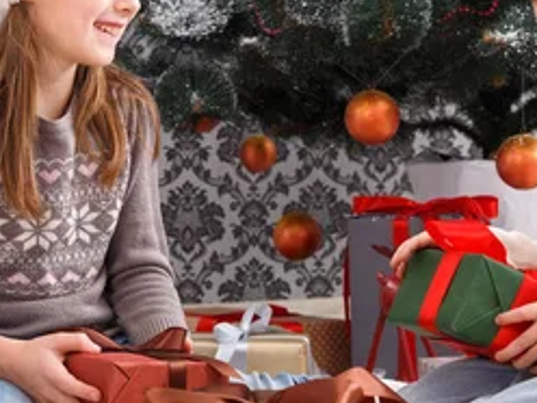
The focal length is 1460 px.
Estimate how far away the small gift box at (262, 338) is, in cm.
222.9
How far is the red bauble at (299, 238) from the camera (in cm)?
299.4
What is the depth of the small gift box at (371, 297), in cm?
255.5
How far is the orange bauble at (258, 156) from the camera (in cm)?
306.6
